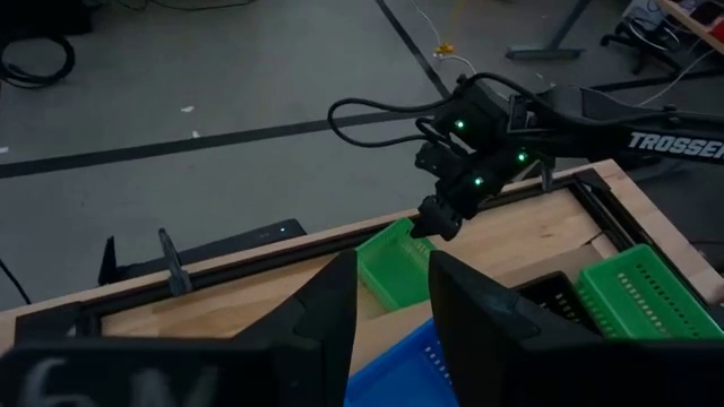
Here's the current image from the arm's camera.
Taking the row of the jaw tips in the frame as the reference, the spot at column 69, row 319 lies below it.
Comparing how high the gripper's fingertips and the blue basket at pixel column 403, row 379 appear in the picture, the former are higher.
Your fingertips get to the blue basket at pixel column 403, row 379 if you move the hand 2 cm right, 20 cm down and 16 cm forward.
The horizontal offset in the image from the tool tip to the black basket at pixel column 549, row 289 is 18 cm right.
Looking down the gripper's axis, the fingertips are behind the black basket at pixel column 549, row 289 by 23 cm.
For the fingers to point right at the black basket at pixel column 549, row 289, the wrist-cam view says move down.
